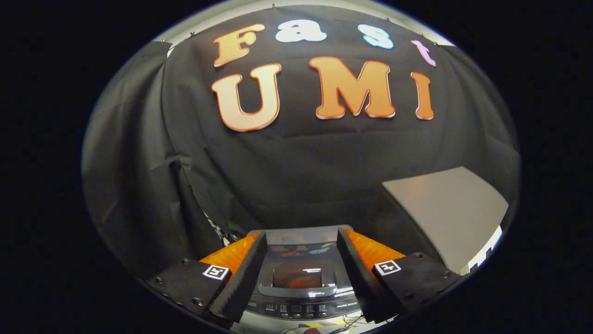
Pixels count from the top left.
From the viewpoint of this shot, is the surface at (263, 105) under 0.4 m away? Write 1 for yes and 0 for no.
0

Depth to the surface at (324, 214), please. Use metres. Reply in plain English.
In this image, the depth of the surface at (324, 214) is roughly 0.806 m.

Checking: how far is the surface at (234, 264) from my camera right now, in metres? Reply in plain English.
The z-distance from the camera to the surface at (234, 264) is 0.081 m.

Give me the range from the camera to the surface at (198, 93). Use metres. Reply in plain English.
The camera sees the surface at (198, 93) at a depth of 0.512 m.

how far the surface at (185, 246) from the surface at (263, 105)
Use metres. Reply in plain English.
The 3D distance between the surface at (185, 246) and the surface at (263, 105) comes to 0.868 m.

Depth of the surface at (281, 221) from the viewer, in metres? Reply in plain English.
The z-distance from the camera to the surface at (281, 221) is 0.840 m.

